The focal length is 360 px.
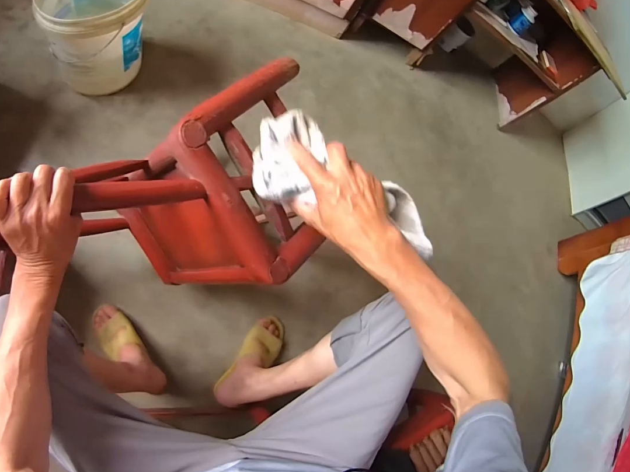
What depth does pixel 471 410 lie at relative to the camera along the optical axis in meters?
0.339

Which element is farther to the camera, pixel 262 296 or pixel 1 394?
pixel 262 296

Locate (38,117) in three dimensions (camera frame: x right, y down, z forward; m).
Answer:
(-0.745, -0.325, 0.732)

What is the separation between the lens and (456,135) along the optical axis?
1393 mm

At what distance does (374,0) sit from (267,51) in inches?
17.40

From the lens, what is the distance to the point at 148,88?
900 mm

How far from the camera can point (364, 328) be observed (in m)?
0.626

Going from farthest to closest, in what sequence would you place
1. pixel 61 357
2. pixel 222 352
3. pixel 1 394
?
pixel 222 352 > pixel 61 357 > pixel 1 394

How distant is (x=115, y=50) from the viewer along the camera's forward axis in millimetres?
690

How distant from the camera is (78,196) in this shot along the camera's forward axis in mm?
342

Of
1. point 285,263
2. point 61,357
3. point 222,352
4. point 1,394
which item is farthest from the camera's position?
point 222,352

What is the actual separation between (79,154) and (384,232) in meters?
0.819

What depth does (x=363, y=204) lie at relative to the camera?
0.407 m

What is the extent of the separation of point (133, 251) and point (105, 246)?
0.074 metres

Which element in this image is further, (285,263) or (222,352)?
(222,352)

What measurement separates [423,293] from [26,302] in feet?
1.423

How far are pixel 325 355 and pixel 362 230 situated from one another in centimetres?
35.2

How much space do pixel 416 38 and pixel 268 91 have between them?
36.04 inches

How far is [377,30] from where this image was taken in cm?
124.6

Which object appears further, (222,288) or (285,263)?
(222,288)

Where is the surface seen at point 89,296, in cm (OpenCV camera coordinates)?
(-53.9, 16.0, 74.4)

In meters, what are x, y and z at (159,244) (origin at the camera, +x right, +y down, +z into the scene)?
(-0.306, 0.020, 0.668)

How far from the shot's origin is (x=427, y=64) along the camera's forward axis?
1.426 meters
